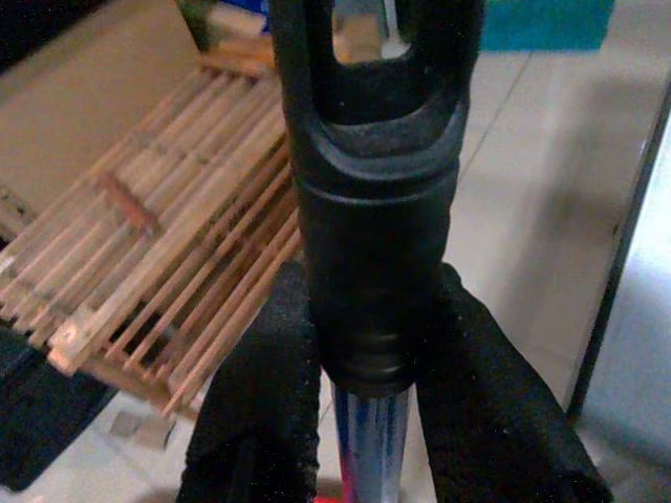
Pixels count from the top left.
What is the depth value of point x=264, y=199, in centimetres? approx. 77.7 cm
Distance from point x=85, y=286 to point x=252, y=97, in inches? approx. 13.8 in
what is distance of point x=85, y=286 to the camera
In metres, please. approx. 0.489 m
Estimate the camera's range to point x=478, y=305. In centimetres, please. approx. 7.6 cm
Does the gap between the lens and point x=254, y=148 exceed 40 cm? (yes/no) yes
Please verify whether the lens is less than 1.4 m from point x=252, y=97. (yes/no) yes
